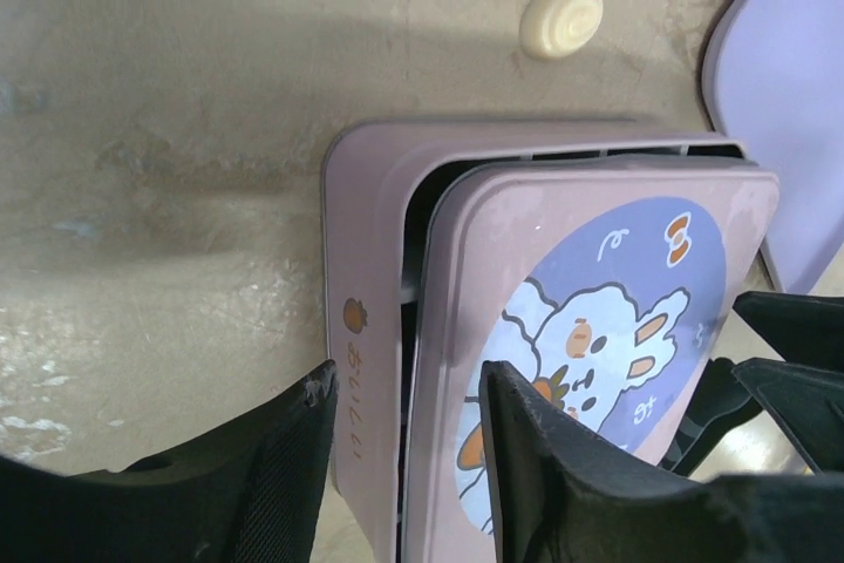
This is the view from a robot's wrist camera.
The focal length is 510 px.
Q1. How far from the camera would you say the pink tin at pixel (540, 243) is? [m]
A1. The distance between the lens and the pink tin is 0.159 meters.

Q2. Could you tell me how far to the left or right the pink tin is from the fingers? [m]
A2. The lateral shift required before the jaws line up with the pink tin is 0.037 meters right.

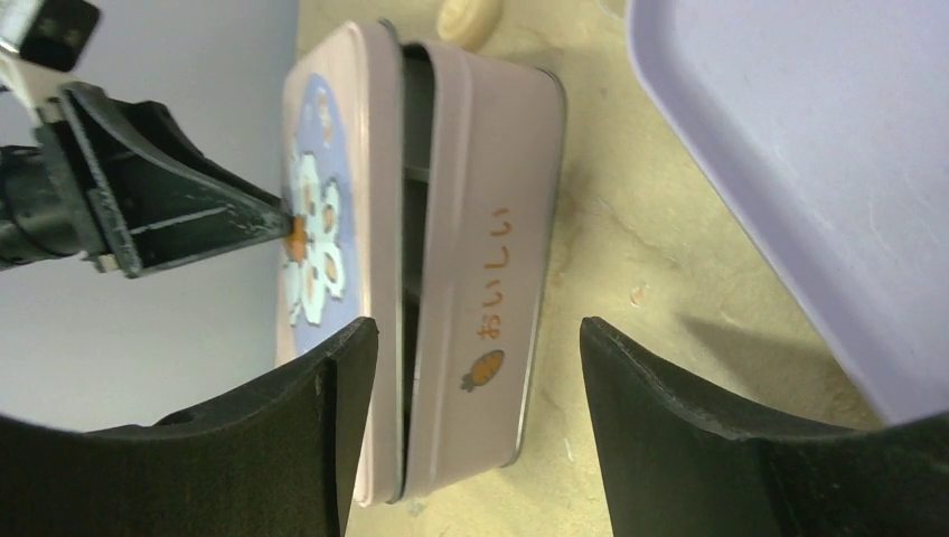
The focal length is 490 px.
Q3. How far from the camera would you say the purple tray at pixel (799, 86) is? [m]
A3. The distance between the lens and the purple tray is 0.121 meters.

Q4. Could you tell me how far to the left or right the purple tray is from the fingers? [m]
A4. The lateral shift required before the jaws line up with the purple tray is 0.081 meters right.

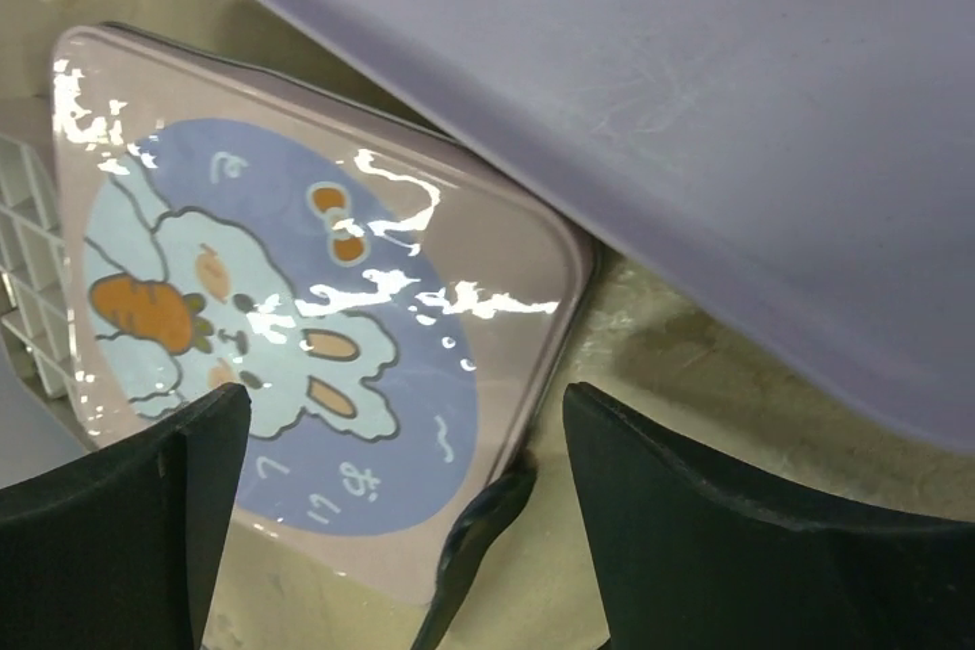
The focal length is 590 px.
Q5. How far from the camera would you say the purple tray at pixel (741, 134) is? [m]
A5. The distance between the lens and the purple tray at pixel (741, 134) is 0.114 meters.

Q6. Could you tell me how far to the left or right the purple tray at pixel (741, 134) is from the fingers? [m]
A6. The lateral shift required before the jaws line up with the purple tray at pixel (741, 134) is 0.066 meters right.

